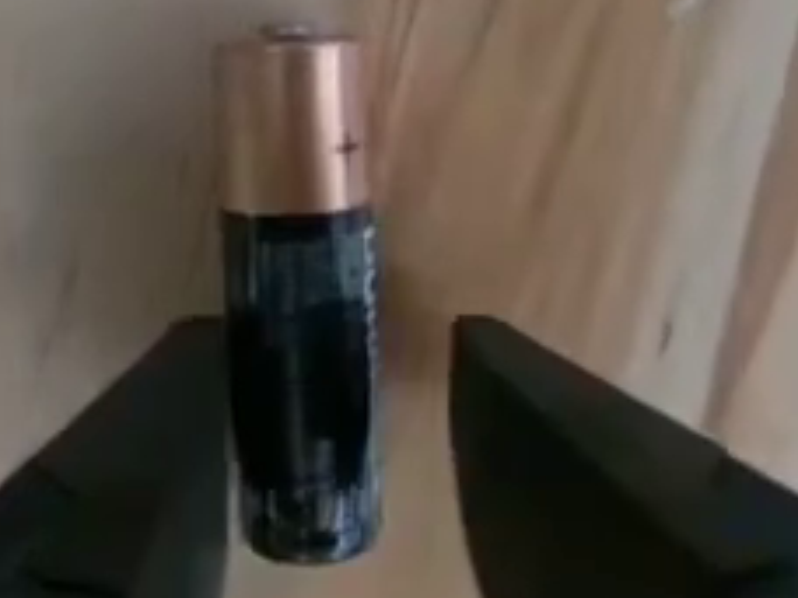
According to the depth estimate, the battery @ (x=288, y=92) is 0.10 m from the camera.
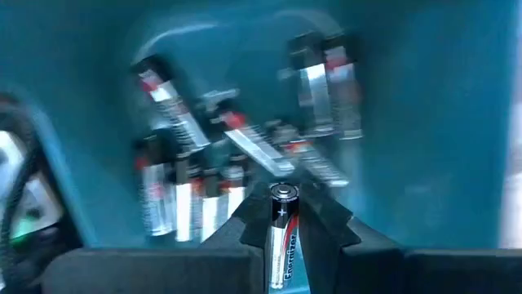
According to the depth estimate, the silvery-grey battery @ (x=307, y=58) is 0.13 m from the camera.
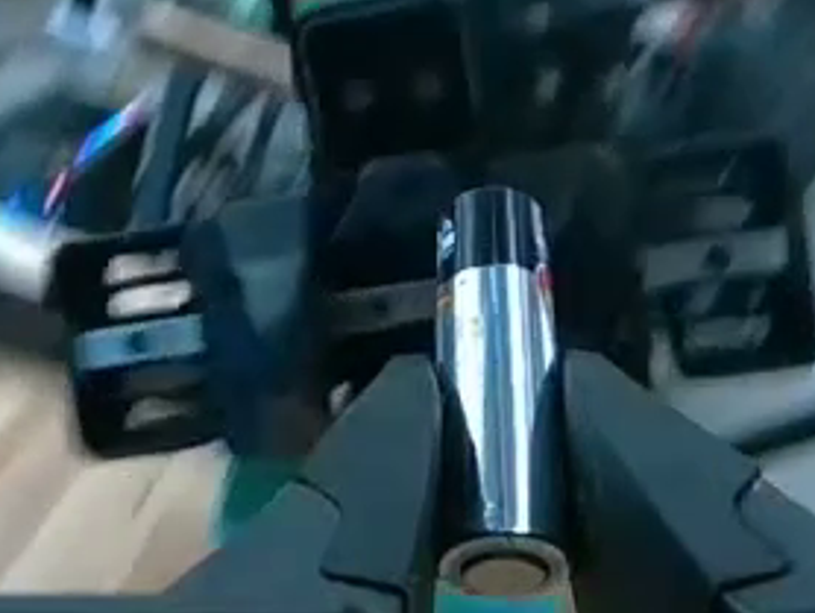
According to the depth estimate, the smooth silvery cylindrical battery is 0.10 m from the camera.
